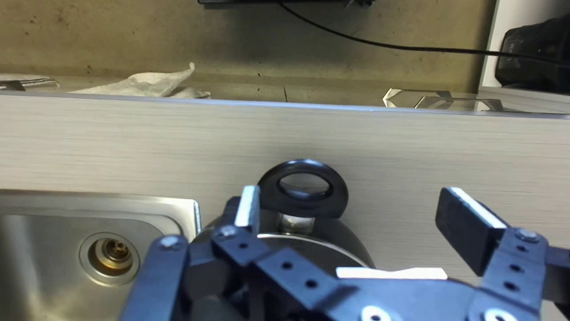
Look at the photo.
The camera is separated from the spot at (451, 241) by 0.15 m.
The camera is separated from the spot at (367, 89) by 1.34 m.
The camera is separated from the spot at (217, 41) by 1.29 m.
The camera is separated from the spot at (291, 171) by 0.27 m.
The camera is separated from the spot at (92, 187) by 0.40 m.
